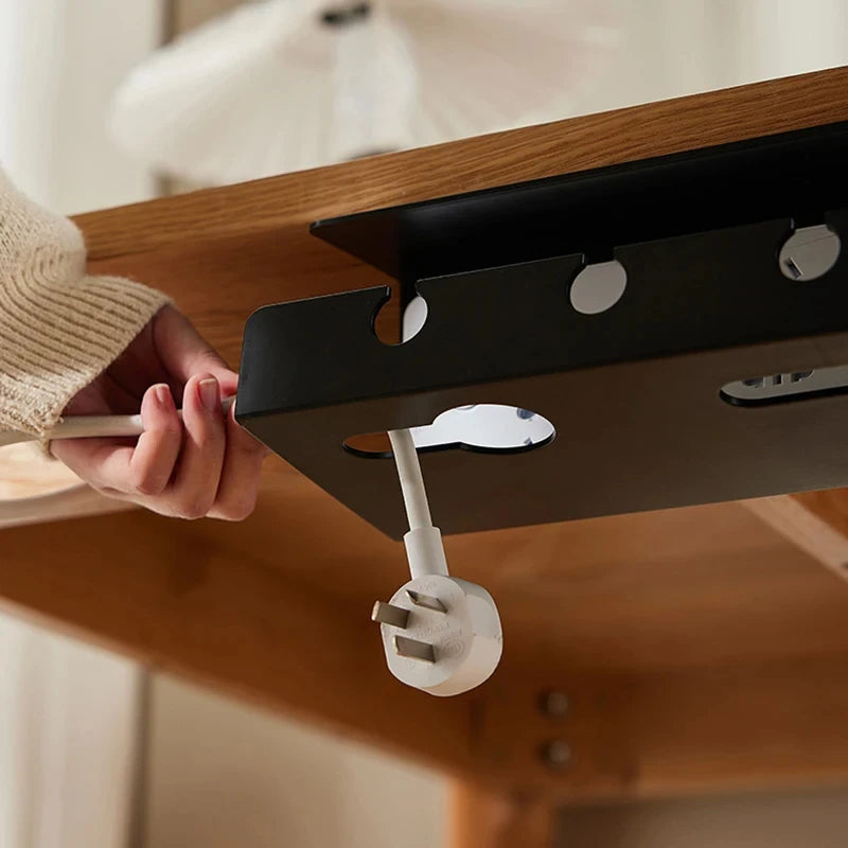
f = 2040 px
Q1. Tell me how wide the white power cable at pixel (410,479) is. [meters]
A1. ~0.008 meters.

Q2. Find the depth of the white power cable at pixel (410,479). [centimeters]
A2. ~69.3 centimeters.

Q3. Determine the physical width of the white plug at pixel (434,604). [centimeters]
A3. ~3.8 centimeters.

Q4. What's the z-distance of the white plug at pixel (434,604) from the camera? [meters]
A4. ~0.660 meters.

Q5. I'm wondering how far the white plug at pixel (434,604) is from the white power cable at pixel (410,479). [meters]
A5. ~0.052 meters.

